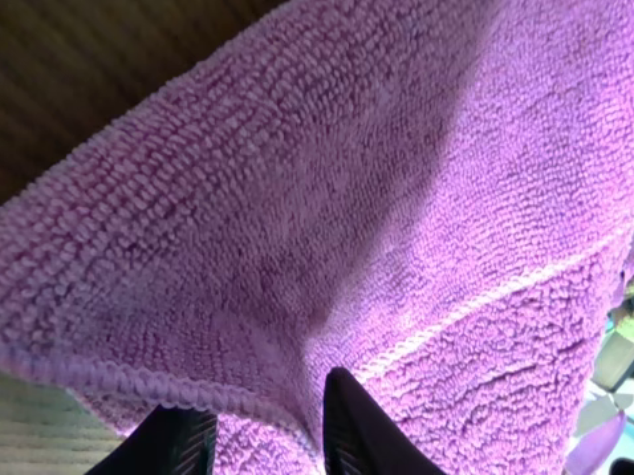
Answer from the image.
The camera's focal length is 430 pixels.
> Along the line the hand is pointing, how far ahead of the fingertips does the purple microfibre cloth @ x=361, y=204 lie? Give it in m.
0.016 metres
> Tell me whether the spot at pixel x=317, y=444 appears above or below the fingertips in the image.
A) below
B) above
A
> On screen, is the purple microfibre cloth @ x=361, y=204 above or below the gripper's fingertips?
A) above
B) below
A
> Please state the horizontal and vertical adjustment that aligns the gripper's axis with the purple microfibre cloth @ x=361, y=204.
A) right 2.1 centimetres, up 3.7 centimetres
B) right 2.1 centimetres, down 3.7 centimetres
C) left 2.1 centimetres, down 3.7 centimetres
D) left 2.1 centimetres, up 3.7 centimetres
A
